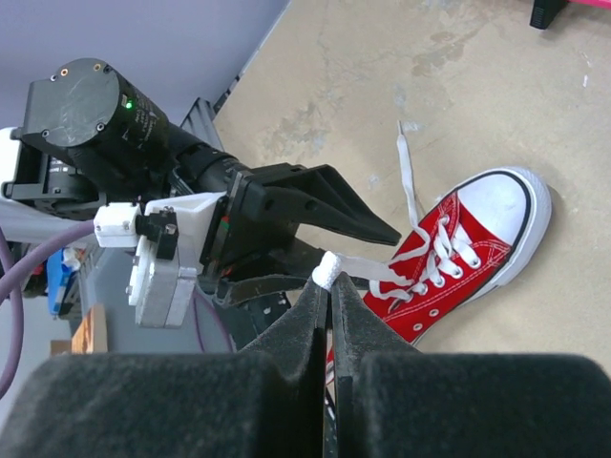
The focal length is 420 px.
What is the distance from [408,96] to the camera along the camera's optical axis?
437 millimetres

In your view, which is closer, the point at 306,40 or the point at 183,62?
the point at 306,40

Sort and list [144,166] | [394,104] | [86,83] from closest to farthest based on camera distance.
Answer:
[86,83] → [144,166] → [394,104]

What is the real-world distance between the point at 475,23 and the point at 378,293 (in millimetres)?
278

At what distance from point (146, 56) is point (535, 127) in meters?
0.586

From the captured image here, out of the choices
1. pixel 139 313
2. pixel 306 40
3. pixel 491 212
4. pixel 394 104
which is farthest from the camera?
pixel 306 40

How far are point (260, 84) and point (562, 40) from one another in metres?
0.422

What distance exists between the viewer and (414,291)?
338mm

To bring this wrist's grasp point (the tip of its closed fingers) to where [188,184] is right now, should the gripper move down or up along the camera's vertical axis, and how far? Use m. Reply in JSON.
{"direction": "up", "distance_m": 0.048}

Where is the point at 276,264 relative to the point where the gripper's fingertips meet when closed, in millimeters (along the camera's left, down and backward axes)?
(29, 7, -139)

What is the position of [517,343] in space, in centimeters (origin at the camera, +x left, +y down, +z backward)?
(-17.1, 9.2, -32.0)

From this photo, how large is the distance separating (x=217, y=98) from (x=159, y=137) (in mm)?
539

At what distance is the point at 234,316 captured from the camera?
0.583 m

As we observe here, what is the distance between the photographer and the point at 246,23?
68.2cm

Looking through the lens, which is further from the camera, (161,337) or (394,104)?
(161,337)

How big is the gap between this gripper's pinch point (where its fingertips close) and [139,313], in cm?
11.8

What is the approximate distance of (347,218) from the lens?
0.916 ft

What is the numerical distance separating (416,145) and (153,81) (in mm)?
493

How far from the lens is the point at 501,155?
354 millimetres

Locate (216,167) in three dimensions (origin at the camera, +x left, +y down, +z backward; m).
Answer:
(0.061, -0.042, -0.292)

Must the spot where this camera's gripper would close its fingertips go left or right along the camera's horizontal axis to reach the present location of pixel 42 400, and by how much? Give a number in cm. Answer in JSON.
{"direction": "left", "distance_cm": 3.0}

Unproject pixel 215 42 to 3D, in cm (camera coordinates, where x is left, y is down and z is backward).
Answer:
(14.6, -30.4, -69.0)

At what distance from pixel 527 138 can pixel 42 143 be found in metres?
0.355

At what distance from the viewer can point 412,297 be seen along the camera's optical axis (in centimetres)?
33.7

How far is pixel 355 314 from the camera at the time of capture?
0.325 feet

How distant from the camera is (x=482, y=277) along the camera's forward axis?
0.312 m

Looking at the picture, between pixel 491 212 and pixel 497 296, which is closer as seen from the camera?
pixel 491 212
